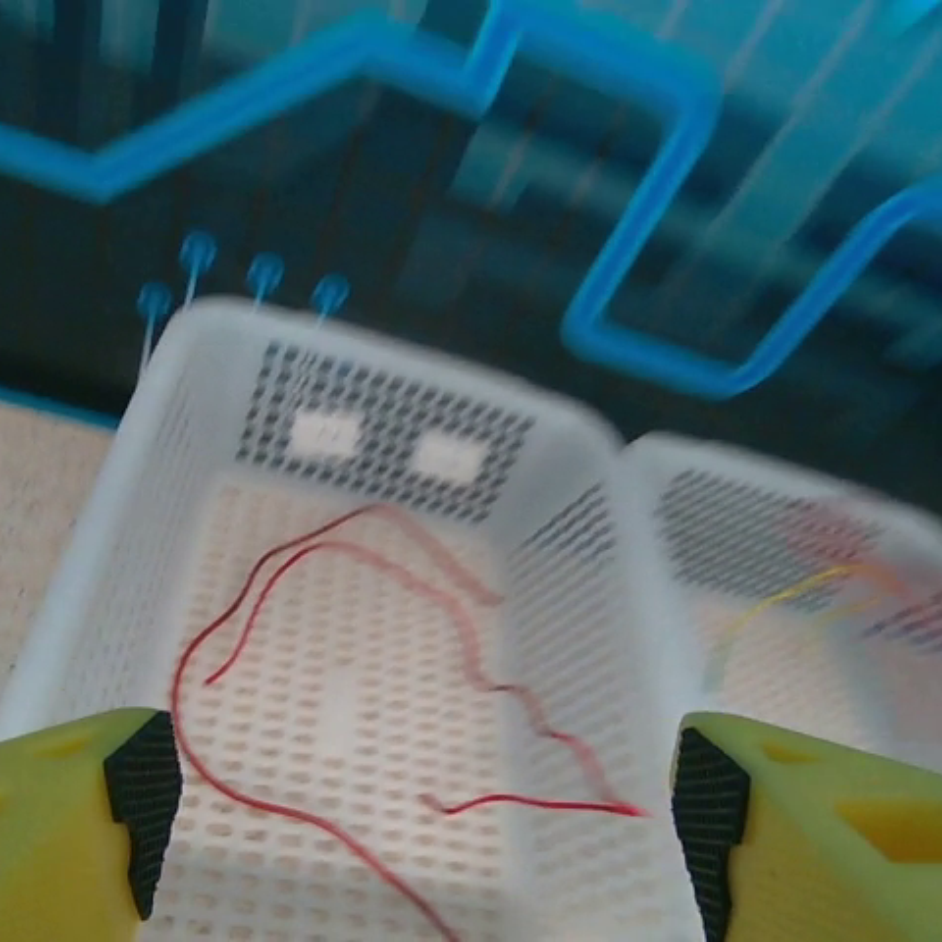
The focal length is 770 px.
Q: How far must you still advance to be level with the white basket at (346, 715)? Reply in plain English.
A: 219 mm or so.
Q: The white basket at (346, 715) sits on which side of the fingers, left or right? Reply in plain English.
A: Left, that's it.
